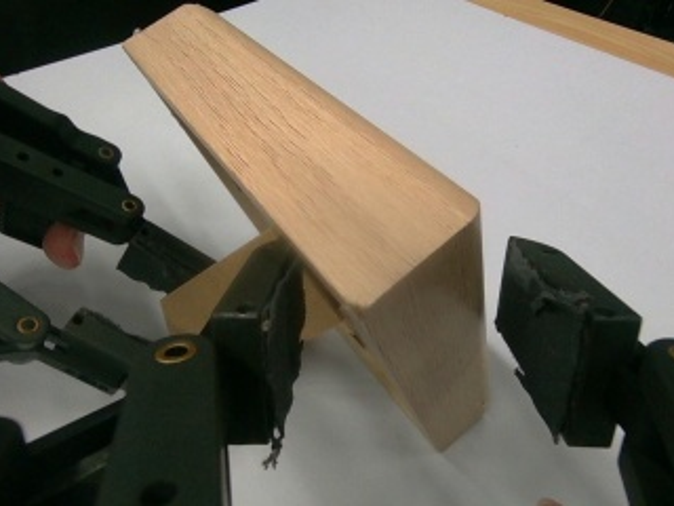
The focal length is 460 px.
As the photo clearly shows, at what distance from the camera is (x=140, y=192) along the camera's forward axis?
0.273m

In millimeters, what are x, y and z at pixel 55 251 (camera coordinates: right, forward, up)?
(-98, 162, 0)

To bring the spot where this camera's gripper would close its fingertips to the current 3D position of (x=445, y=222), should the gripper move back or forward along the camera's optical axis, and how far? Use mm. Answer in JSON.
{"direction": "back", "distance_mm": 41}

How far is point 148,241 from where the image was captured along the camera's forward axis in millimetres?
157

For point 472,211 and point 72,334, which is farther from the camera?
point 72,334

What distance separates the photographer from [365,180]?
0.080 m

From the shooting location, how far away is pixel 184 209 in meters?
0.259

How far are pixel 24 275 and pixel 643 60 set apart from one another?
461mm

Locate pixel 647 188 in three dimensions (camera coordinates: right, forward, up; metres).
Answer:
(0.167, 0.237, 0.035)

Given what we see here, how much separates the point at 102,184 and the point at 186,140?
16.2 centimetres

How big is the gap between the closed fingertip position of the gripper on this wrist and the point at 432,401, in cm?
3.0

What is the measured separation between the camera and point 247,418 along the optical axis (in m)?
0.075

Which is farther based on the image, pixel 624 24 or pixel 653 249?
pixel 624 24

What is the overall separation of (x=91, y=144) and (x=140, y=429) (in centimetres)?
13.5

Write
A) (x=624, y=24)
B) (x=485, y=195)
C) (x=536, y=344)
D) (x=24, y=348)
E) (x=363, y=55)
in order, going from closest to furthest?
(x=536, y=344), (x=24, y=348), (x=485, y=195), (x=363, y=55), (x=624, y=24)

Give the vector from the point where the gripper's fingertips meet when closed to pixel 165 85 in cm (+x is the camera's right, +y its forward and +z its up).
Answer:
(-6.0, 1.2, 5.3)

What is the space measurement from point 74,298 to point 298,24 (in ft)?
1.030

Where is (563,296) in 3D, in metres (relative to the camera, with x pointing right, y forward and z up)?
(0.038, 0.075, -0.007)

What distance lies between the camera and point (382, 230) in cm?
7.3

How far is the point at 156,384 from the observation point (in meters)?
0.062

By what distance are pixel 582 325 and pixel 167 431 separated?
60mm

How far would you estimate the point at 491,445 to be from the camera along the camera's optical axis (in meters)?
0.160

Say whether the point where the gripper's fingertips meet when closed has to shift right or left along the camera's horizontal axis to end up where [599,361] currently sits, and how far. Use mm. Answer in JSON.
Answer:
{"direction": "right", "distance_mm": 27}

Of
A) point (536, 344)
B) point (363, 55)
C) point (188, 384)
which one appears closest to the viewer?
point (188, 384)

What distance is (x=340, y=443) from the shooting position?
0.166 metres

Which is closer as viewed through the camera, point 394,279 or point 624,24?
point 394,279

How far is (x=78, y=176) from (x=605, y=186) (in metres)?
0.247
